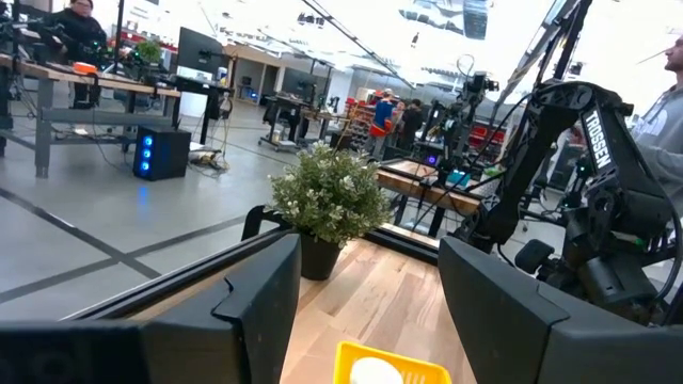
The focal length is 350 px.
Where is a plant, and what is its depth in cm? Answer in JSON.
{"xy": [331, 202], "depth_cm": 50.2}
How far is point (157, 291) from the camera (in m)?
0.420
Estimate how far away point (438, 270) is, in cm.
73.5
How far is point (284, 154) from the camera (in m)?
5.062
